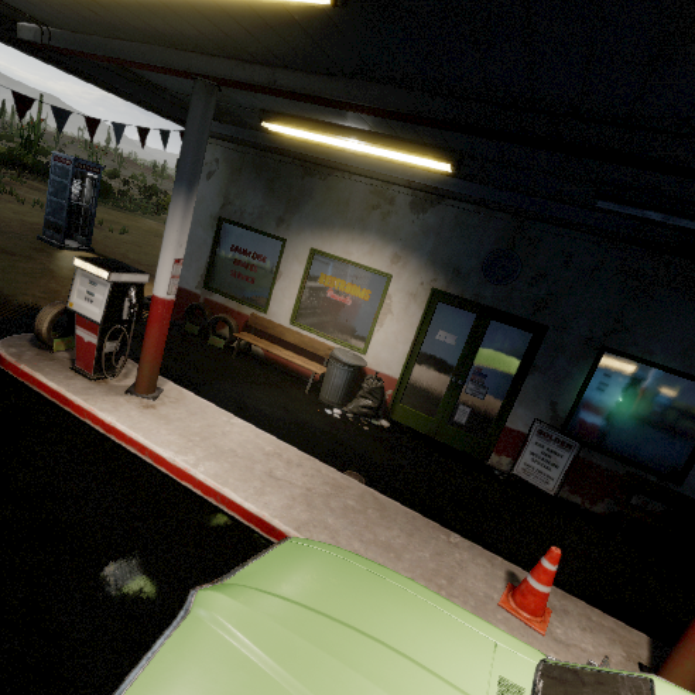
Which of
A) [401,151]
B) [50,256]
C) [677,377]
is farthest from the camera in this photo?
[50,256]

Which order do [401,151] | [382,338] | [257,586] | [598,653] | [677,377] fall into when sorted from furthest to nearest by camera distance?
[382,338], [677,377], [401,151], [598,653], [257,586]

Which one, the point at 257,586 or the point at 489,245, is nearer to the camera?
the point at 257,586

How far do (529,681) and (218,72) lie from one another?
570 cm

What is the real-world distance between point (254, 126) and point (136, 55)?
3.35 m

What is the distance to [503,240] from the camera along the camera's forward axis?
7517 mm

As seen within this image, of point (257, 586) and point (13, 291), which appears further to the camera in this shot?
point (13, 291)

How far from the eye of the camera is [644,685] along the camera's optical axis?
2.32m

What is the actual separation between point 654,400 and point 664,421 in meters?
0.34

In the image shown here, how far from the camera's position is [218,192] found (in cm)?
945

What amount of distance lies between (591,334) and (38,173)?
37.5 metres

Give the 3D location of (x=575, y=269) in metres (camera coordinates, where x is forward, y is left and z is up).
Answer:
(7.19, -3.45, 1.19)

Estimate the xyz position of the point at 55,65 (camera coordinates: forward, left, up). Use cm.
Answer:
(630, 420, 405)

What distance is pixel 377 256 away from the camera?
8316 mm

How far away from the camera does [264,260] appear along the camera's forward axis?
30.4 feet

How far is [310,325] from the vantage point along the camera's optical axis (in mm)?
9042

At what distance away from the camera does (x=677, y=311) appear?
22.3 feet

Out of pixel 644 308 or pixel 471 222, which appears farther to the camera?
pixel 471 222

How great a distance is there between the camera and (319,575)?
2.85 meters

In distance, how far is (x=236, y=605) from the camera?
243cm

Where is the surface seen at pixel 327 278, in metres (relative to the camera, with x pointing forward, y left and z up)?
(8.80, 0.42, 1.33)

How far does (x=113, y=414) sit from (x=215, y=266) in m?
5.22

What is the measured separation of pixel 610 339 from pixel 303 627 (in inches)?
257
